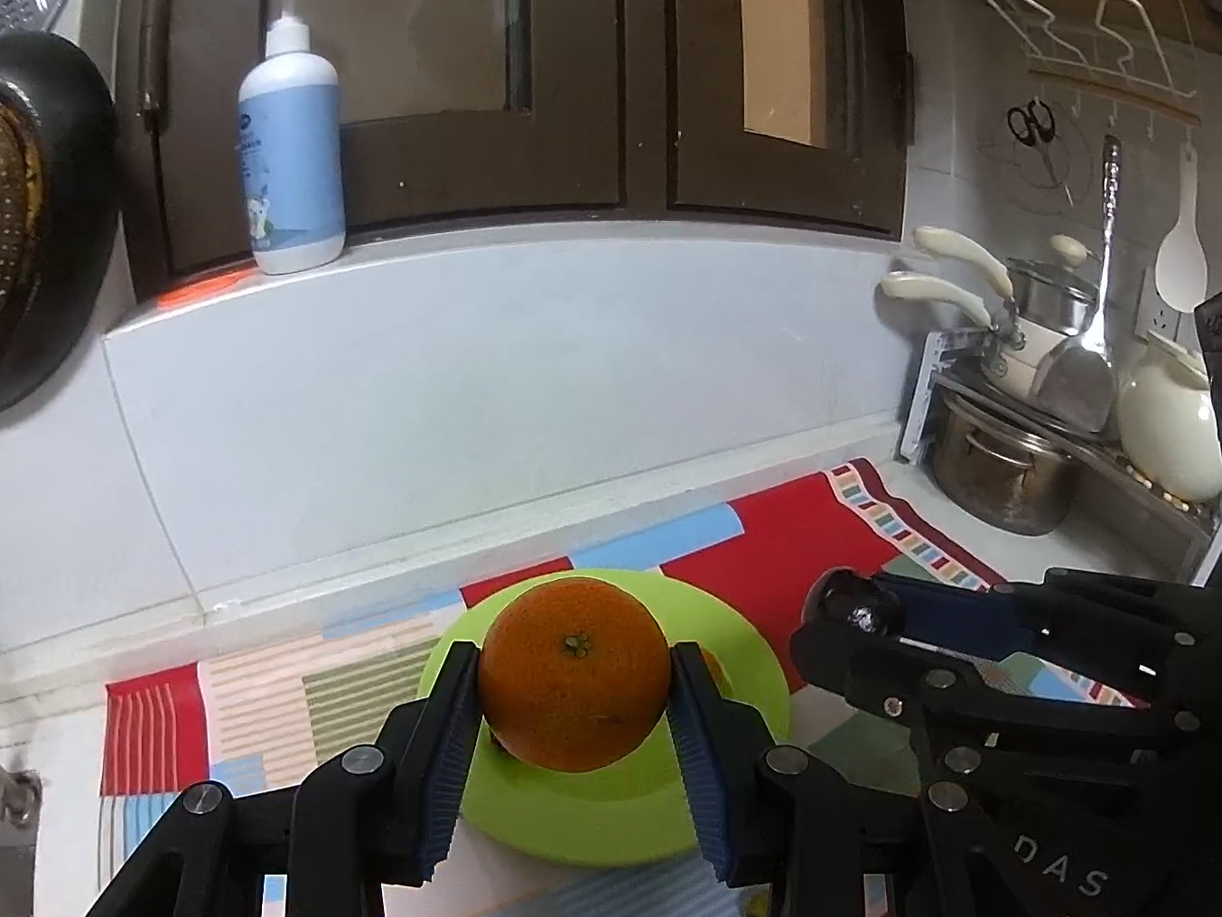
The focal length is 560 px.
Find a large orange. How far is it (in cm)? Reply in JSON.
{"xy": [577, 658], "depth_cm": 9.7}
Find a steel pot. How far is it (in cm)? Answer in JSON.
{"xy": [998, 470], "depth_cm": 44.5}
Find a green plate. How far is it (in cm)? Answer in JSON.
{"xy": [622, 812], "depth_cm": 25.7}
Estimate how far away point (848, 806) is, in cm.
6.4
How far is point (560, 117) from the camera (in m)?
0.329
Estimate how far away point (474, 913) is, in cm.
21.4
